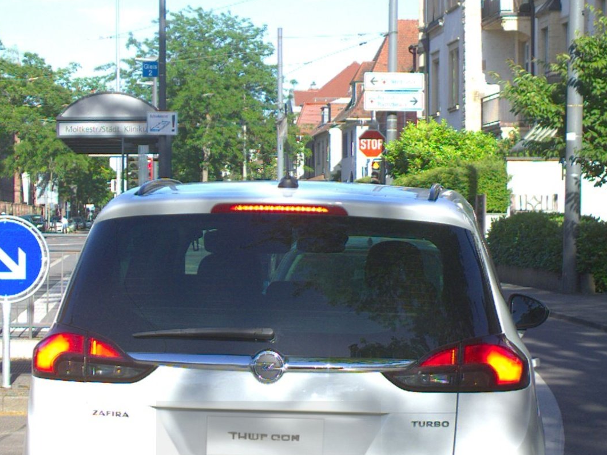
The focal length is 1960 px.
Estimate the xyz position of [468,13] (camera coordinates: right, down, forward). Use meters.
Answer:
(5.91, -7.61, 70.28)

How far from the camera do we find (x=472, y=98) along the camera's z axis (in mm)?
69418

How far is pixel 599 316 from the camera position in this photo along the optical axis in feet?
92.1

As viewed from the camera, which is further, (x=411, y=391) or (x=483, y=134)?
(x=483, y=134)

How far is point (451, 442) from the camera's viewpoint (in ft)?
20.4

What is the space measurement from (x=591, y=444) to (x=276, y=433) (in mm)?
7461

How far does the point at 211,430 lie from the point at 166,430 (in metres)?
0.18

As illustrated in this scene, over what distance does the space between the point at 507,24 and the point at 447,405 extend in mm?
60820

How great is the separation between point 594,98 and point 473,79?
114 feet

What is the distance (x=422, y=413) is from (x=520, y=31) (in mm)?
61700

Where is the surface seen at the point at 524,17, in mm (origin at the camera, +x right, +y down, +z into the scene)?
(7156, -6780, 63832)

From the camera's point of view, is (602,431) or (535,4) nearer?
(602,431)

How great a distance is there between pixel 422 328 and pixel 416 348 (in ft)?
0.41

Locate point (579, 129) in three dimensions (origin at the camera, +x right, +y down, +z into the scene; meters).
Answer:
(5.00, -1.76, 35.72)

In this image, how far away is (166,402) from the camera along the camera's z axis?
6.26m

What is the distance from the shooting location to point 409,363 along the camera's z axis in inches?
244

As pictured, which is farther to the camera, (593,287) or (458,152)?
(458,152)

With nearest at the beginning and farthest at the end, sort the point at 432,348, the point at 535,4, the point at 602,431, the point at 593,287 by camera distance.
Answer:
the point at 432,348 → the point at 602,431 → the point at 593,287 → the point at 535,4

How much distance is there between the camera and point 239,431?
20.8ft

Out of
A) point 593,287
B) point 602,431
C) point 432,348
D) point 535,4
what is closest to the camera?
point 432,348

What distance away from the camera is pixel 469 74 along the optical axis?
70.3 metres

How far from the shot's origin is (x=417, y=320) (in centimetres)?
622

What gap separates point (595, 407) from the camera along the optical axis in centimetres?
1581
